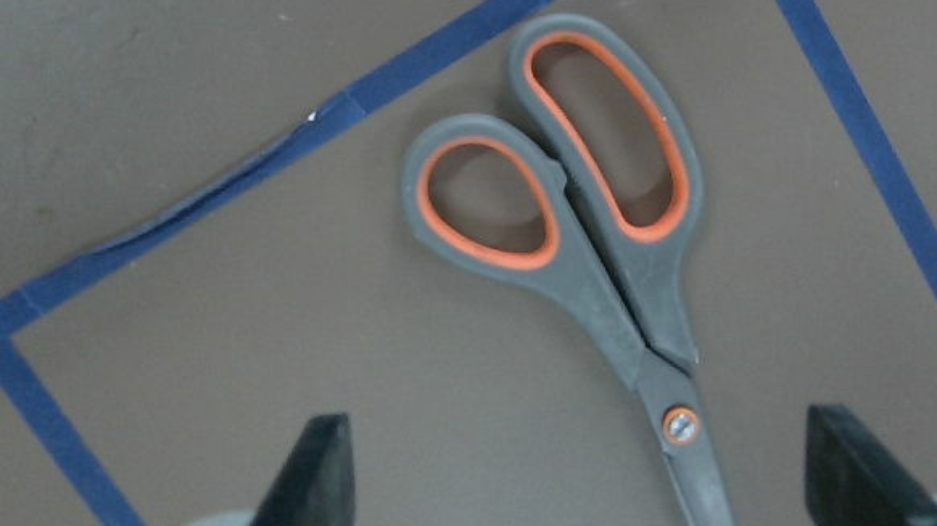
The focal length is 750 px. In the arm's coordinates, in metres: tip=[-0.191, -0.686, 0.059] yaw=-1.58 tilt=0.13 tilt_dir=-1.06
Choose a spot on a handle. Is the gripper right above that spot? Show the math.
Handle: pixel (641, 253)
Spot straight below the gripper: (538, 351)
Offset right in the picture: about 0.028 m
Offset up in the picture: about 0.030 m
Picture right, in the arm's axes = (cos(yaw), sin(yaw)) = (cos(-1.58), sin(-1.58)) = (-0.009, -1.000)
Picture up, in the arm's axes = (-sin(yaw), cos(yaw)) = (1.000, -0.009)
Move = offset right * picture right + offset up * picture up = 0.028 * (-0.009, -1.000) + 0.030 * (1.000, -0.009) = (0.030, -0.028) m
New position = tip + move = (-0.191, -0.686) + (0.030, -0.028) = (-0.161, -0.714) m
Length of the move = sqrt(0.030^2 + (-0.028)^2) = 0.041 m
Lined up (within 0.02 m)? 0.041 >= 0.02, so no
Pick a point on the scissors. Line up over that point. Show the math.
Scissors: pixel (614, 274)
Spot straight below the gripper: (538, 351)
Offset right in the picture: about 0.021 m
Offset up in the picture: about 0.023 m
Picture right, in the arm's axes = (cos(yaw), sin(yaw)) = (cos(-1.58), sin(-1.58)) = (-0.009, -1.000)
Picture up, in the arm's axes = (-sin(yaw), cos(yaw)) = (1.000, -0.009)
Move = offset right * picture right + offset up * picture up = 0.021 * (-0.009, -1.000) + 0.023 * (1.000, -0.009) = (0.023, -0.021) m
New position = tip + move = (-0.191, -0.686) + (0.023, -0.021) = (-0.168, -0.707) m
Length of the move = sqrt(0.023^2 + (-0.021)^2) = 0.031 m
Lined up before the move (within 0.02 m)? 0.031 >= 0.02, so no
